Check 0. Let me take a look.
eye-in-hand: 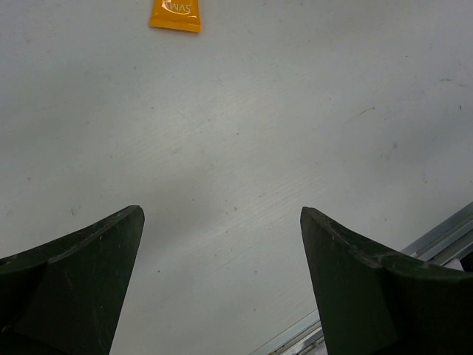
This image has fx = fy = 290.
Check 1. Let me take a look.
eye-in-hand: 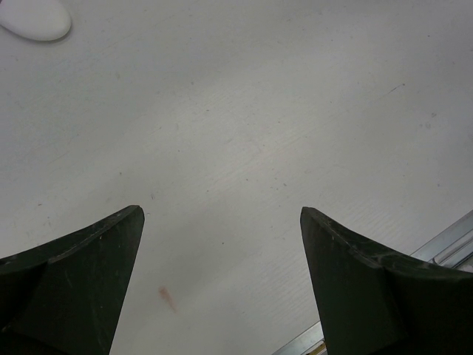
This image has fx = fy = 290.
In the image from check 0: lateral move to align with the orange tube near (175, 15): 1.8 inches left.
